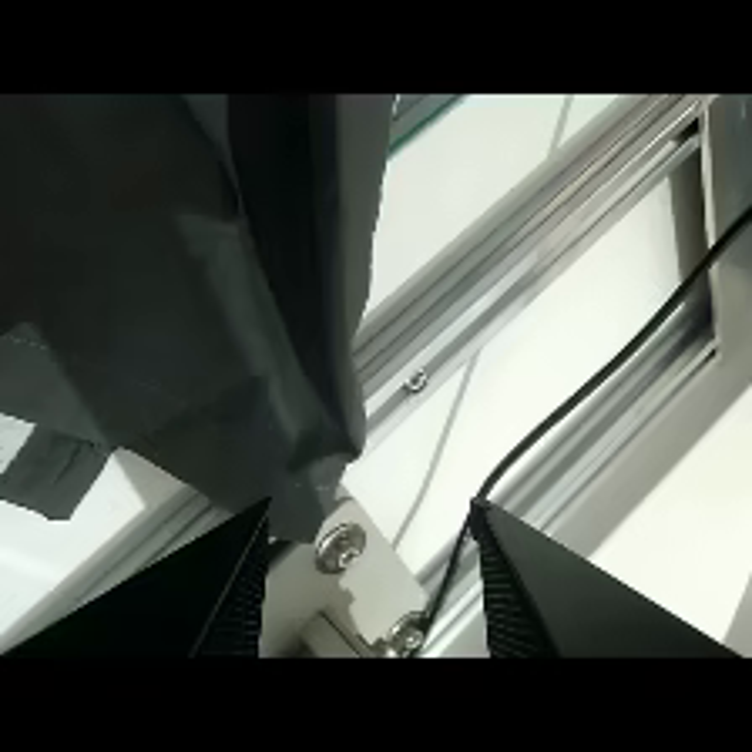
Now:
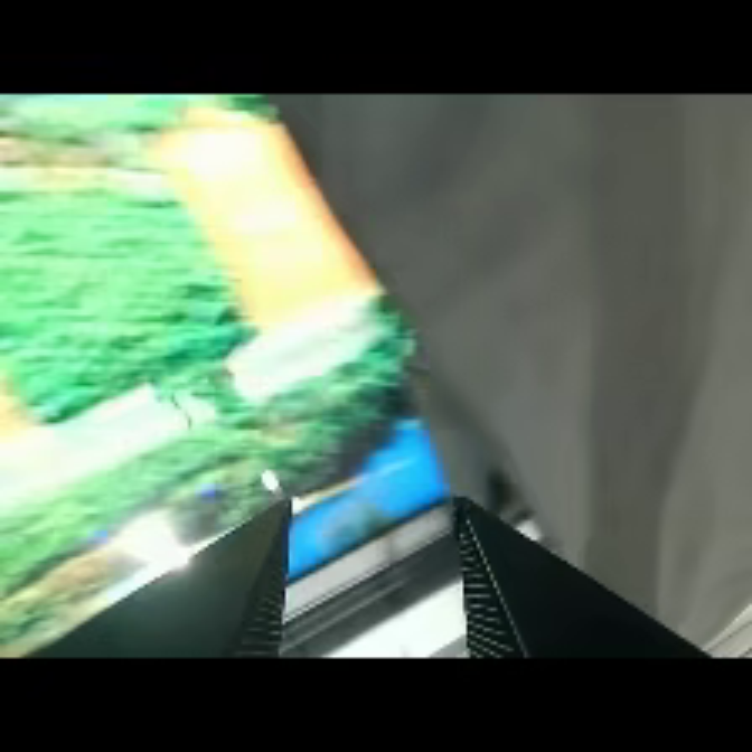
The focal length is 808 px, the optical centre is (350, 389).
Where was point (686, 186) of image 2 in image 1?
out of view
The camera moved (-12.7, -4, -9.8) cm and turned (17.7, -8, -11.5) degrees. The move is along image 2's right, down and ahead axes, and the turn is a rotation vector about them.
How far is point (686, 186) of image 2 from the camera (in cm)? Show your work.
Same point in image 1: out of view, so can't triangulate
Estimated depth ≈ 27.1 cm
